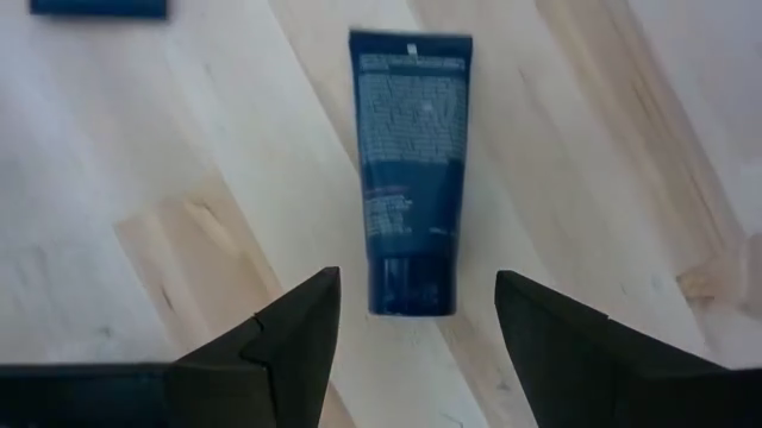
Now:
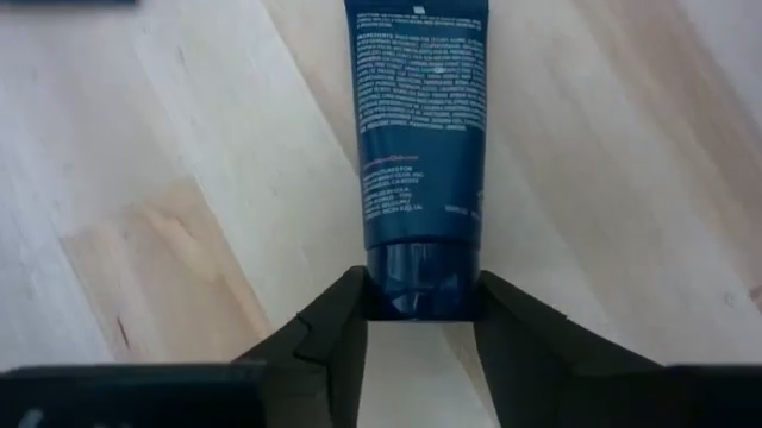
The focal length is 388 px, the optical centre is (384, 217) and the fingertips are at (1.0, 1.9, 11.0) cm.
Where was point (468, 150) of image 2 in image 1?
[449, 180]
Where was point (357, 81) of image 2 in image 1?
[360, 116]
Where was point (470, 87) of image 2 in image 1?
[453, 123]
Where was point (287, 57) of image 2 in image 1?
[299, 71]
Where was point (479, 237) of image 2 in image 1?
[456, 251]
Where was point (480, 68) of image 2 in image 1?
[462, 105]
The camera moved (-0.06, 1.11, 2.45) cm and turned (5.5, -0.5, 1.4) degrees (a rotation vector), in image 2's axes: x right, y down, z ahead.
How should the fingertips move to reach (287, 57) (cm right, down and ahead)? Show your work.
Same point in image 1: (299, 71)
Lens distortion: small
With the camera's turn undone = (299, 71) rotated by (-5.5, 0.5, -1.4) degrees = (302, 114)
Shift in y = 114 - 57 = 57 px
Pixels from centre = 114 - 217 = -103 px
Depth = (focal length × move down - pixels from centre × move ahead) / shift = (388 × 1.11 - (-103) × 2.45) / 57 = (430.68 - (-252.35)) / 57 = 683.03 / 57 = 12.0 cm
Right of the camera = (x - centre x) × depth / focal length = (287 - 384) × 12.0 / 388 = -3.0 cm
Down from the camera = (y - centre y) × depth / focal length = (57 - 217) × 12.0 / 388 = -4.9 cm
From the fingertips = (right, down, depth) - fingertips = (-3.0, -4.9, 12.0) - (1.0, 1.9, 11.0) = (-4.0, -6.8, 1.0) cm
Between the fingers? no
